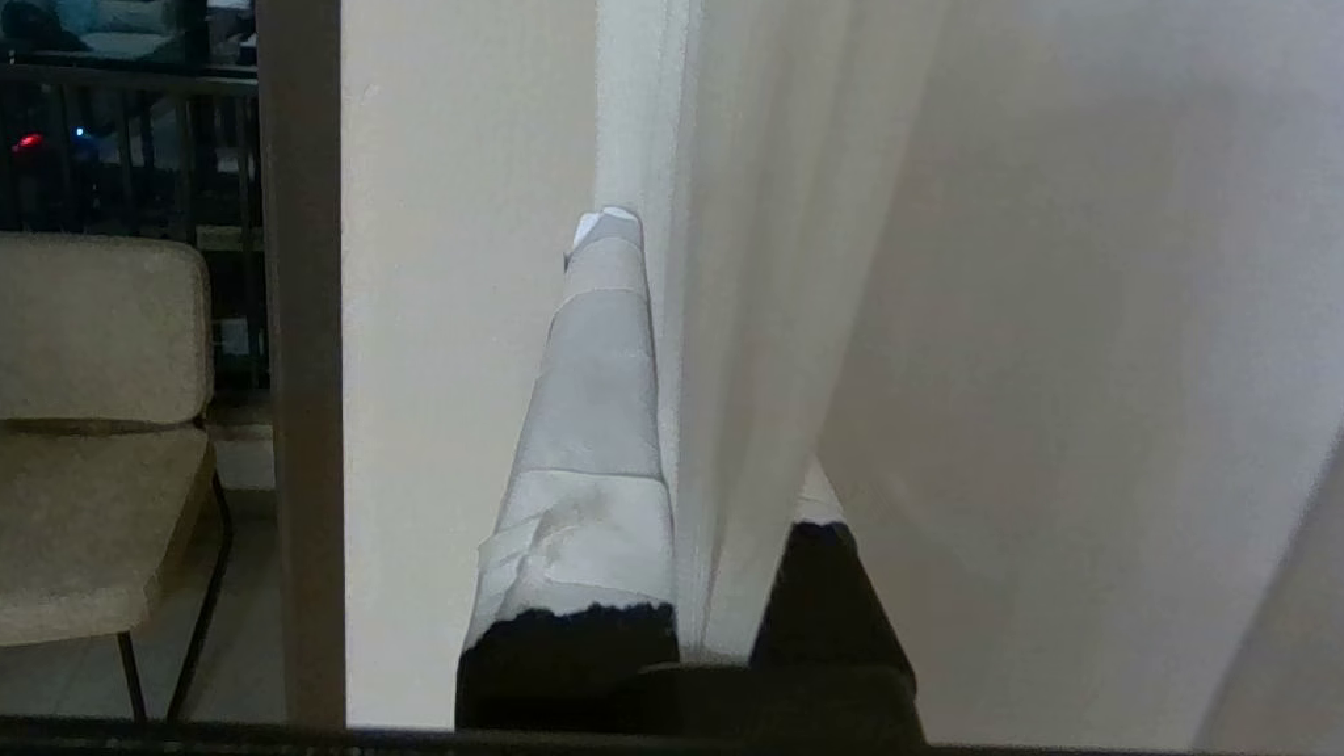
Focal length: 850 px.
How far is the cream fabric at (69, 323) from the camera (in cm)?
171.9
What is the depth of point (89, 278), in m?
1.634
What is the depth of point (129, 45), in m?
1.698
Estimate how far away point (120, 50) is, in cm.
170.0
